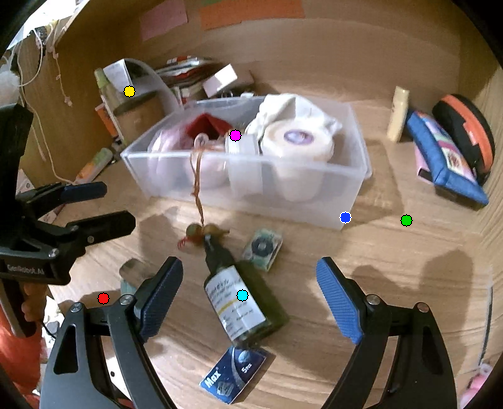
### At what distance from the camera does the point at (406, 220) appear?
16.1 centimeters

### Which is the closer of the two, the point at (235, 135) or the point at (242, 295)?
the point at (242, 295)

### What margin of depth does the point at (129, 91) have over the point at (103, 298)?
8.4 centimeters

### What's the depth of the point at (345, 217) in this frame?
15.7 centimeters

